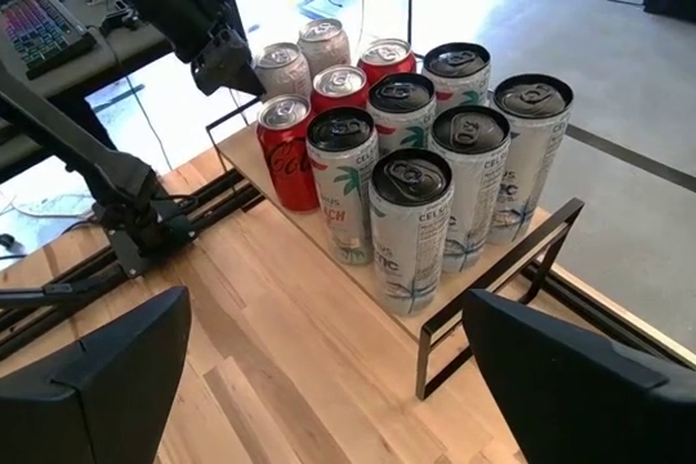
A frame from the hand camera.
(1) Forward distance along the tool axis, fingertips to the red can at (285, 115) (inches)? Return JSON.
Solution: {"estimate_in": 13.0}
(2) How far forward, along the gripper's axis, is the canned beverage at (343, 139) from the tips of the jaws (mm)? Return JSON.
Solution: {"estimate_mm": 233}
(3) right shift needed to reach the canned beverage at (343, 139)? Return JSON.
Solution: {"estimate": true}
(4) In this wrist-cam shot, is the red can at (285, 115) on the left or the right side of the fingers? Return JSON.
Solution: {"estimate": "left"}
